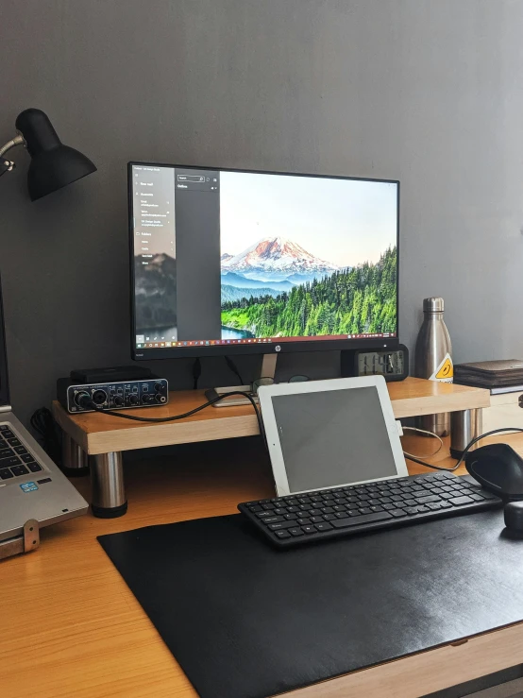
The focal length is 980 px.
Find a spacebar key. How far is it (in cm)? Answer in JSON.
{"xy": [361, 519], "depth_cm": 140.9}
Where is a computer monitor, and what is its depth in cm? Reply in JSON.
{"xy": [261, 261], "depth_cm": 170.9}
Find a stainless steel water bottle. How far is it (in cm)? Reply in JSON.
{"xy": [434, 360], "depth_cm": 204.0}
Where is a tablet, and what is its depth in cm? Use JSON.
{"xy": [330, 433], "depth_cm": 159.1}
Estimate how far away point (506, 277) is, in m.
2.260
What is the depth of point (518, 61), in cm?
221.7
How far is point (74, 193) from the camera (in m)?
1.748
